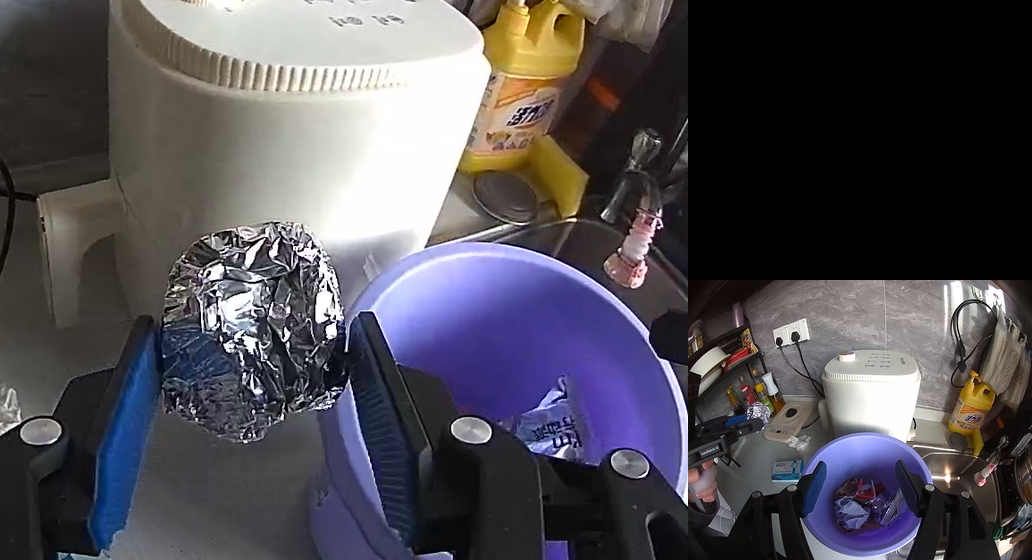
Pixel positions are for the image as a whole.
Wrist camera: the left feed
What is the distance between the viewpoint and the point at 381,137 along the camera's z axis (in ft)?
0.815

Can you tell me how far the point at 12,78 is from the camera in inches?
13.48

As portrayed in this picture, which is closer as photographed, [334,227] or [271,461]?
[334,227]

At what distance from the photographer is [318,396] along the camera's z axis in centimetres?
11.7

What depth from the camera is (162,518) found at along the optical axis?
0.311 m

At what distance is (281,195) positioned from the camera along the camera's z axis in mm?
248

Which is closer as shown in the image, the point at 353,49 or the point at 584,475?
the point at 584,475

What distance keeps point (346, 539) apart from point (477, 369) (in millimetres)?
142

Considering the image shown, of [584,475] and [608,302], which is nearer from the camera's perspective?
[584,475]

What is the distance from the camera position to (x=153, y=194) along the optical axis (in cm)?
26.6

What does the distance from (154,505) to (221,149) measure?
0.230 m

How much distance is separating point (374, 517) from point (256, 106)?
0.541 feet

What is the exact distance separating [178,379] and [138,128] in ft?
0.600

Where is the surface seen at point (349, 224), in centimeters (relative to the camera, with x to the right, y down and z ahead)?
(0.3, -2.8, 28.3)

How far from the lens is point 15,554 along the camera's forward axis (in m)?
0.050

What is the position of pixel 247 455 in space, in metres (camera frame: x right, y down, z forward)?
(-0.061, 0.120, 0.356)

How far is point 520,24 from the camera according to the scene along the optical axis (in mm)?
489
